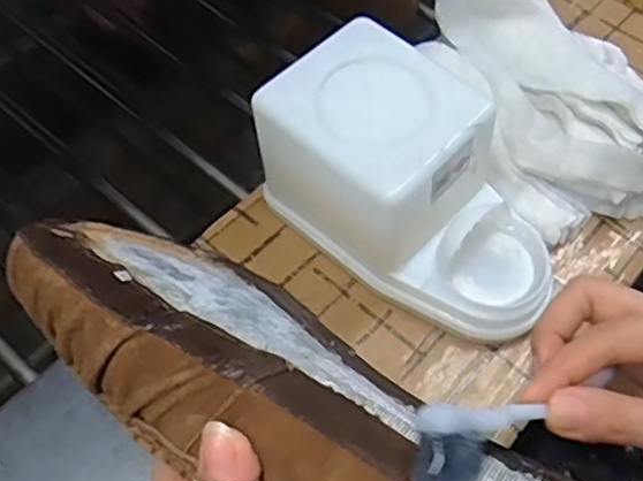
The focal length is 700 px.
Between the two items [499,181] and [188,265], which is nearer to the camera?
[188,265]

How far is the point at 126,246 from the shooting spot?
31.7cm

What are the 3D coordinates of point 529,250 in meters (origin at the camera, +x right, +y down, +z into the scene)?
(0.129, 0.006, 0.422)

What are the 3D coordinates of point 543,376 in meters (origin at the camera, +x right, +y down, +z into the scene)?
(0.086, 0.053, 0.265)

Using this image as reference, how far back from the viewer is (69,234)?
315 mm

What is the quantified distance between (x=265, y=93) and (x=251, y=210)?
0.107m

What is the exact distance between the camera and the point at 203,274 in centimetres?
30.7

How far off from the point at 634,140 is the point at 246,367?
13.97 inches

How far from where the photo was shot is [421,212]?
0.383 meters

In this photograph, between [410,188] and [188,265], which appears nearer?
[188,265]

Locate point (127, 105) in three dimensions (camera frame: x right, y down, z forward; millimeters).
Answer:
(-161, -114, 622)

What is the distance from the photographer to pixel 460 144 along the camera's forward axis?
375mm

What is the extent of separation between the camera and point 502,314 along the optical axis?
15.75 inches

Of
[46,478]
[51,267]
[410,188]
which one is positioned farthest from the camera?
[46,478]

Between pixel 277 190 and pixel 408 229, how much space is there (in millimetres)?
110

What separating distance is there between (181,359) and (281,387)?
0.034 meters

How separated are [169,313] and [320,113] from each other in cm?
17.3

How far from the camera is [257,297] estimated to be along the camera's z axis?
29.8 cm

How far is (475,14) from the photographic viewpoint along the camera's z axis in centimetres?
50.0

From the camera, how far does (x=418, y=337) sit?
0.426 m

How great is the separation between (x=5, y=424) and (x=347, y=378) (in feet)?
0.844

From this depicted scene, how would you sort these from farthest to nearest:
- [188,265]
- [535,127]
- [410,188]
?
[535,127] > [410,188] > [188,265]

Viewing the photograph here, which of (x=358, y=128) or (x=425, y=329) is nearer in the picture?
(x=358, y=128)
